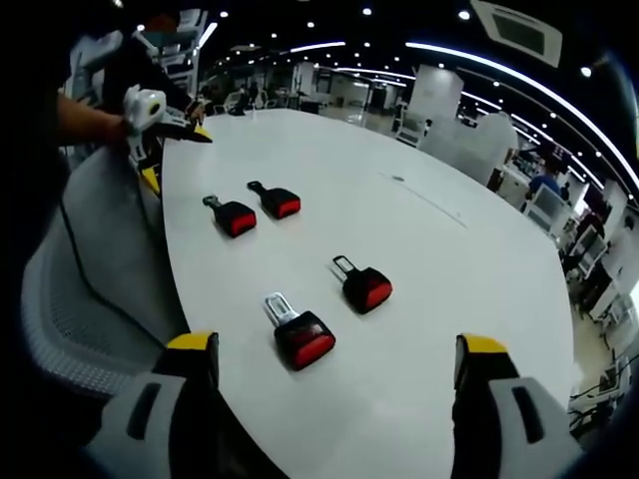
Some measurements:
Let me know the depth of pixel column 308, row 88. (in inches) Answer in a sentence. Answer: The range from the camera to pixel column 308, row 88 is 180 in.
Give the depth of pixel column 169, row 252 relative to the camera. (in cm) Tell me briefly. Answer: Pixel column 169, row 252 sits 26 cm from the camera.
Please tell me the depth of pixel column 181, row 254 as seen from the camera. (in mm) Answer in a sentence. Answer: Along the camera's viewing axis, pixel column 181, row 254 is 264 mm out.
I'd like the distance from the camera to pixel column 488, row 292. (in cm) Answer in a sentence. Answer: Pixel column 488, row 292 lies at roughly 30 cm from the camera.
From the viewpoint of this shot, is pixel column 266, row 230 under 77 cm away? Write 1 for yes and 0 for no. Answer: 1
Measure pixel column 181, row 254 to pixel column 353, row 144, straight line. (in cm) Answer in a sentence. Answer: Measured point to point, pixel column 181, row 254 and pixel column 353, row 144 are 80 cm apart.
